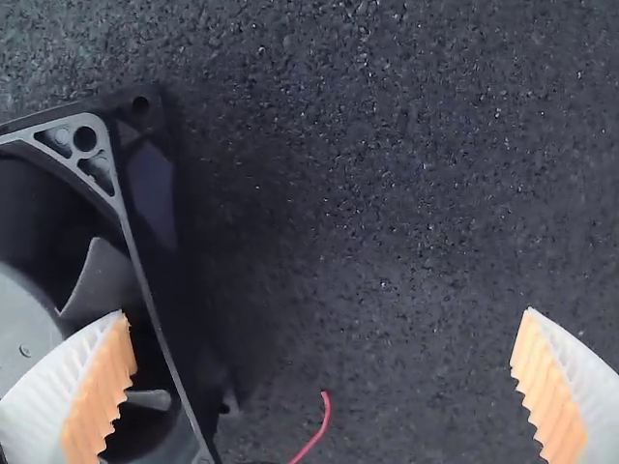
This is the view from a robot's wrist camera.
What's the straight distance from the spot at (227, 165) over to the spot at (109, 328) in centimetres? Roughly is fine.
4

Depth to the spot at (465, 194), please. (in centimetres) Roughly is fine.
11

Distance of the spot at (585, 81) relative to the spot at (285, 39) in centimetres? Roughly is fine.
7

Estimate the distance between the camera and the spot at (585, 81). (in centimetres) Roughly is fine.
10

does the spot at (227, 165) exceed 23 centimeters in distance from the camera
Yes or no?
no

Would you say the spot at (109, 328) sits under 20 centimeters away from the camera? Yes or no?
yes

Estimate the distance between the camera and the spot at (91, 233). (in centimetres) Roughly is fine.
10

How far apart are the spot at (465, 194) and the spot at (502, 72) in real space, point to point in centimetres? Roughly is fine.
3

